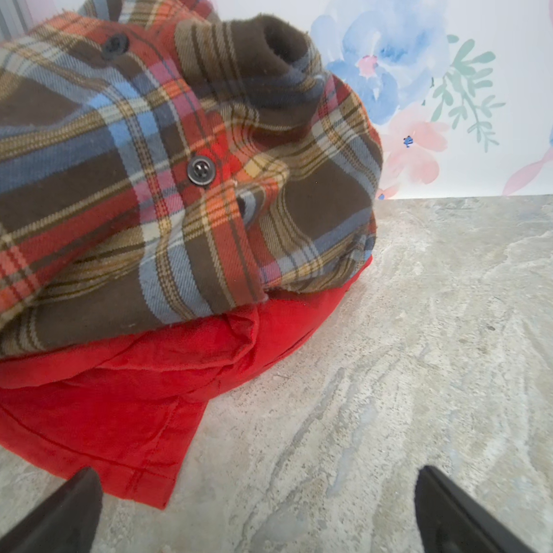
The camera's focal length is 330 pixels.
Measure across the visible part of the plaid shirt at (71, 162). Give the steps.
Actual span ~ 13.2 cm
Endpoints: (36, 27), (116, 336)
Span in pixels = sqrt((116 - 36)**2 + (336 - 27)**2) = 319 px
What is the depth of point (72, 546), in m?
0.080
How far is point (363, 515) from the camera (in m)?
0.165
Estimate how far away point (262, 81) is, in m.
0.150
